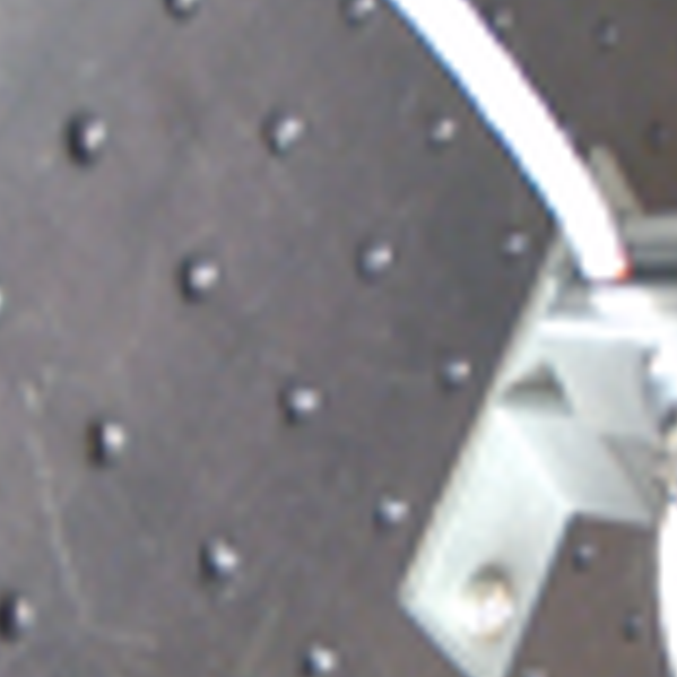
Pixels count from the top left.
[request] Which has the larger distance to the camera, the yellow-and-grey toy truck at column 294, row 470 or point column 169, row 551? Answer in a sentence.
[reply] The camera can't see the yellow-and-grey toy truck from here.
[request] Can you see whether point column 21, row 481 or point column 464, row 446 is farther from the camera? Answer in a sentence.
[reply] It would be point column 464, row 446.
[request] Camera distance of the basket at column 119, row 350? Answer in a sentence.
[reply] This photo doesn't show any basket.
